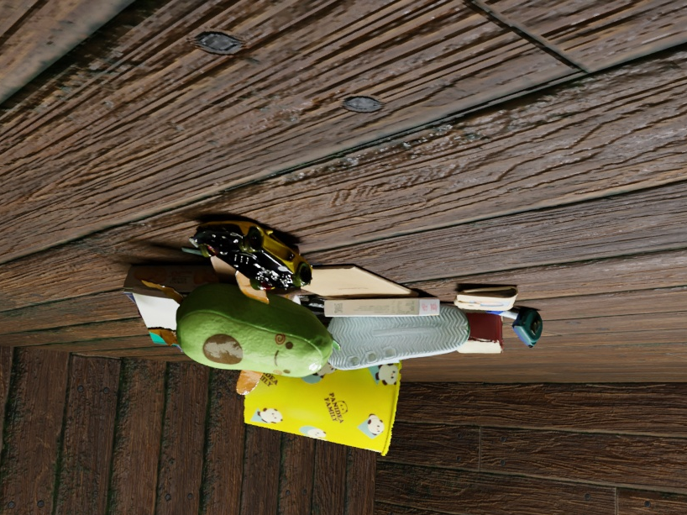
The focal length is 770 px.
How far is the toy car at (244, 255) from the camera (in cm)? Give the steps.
Edges: (202, 222), (302, 286)
Real size ≈ 12.4 cm
Size in the image = √((302 − 202)² + (286 − 222)²) = 119 px
Distance = focal length × real size ÷ size in the image = 770 × 12.4 ÷ 119 = 80.2 cm
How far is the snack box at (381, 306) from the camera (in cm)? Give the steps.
Edges: (323, 308), (439, 306)
Real size ≈ 17.7 cm
Size in the image = √((439 − 323)² + (308 − 306)²) = 116 px
Distance = focal length × real size ÷ size in the image = 770 × 17.7 ÷ 116 = 117.5 cm
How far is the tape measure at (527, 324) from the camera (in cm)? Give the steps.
Edges: (528, 307), (529, 347)
Real size ≈ 6.4 cm
Size in the image = √((529 − 528)² + (347 − 307)²) = 40 px
Distance = focal length × real size ÷ size in the image = 770 × 6.4 ÷ 40 = 123.2 cm
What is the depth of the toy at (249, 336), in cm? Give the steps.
Edges: (140, 281), (326, 327)
Real size ≈ 23.5 cm
Size in the image = √((326 − 140)² + (327 − 281)²) = 192 px
Distance = focal length × real size ÷ size in the image = 770 × 23.5 ÷ 192 = 94.2 cm
